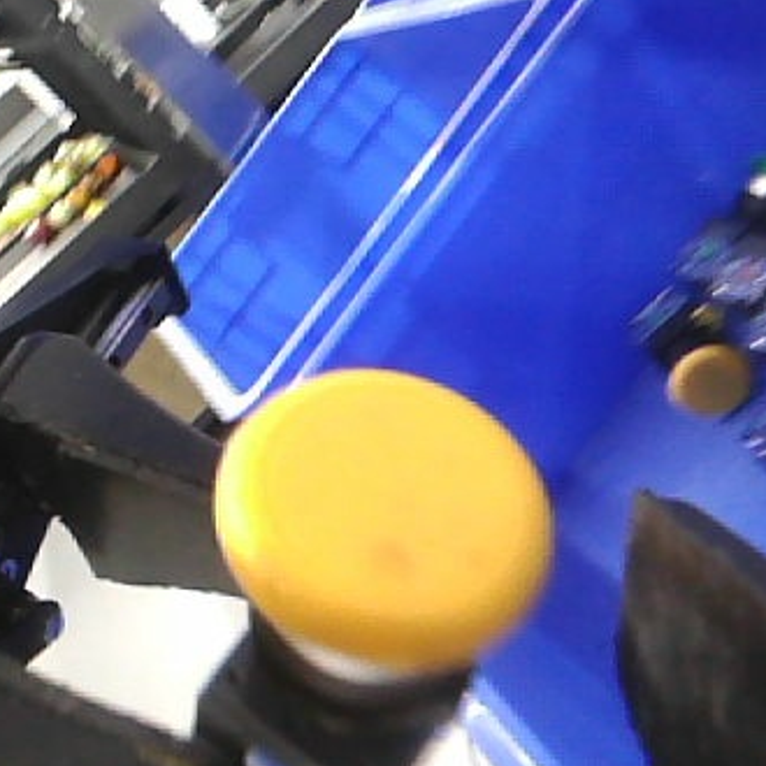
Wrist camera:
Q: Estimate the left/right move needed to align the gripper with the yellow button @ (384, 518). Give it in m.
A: right by 0.011 m
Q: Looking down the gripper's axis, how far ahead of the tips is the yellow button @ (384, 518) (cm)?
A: 1.1 cm
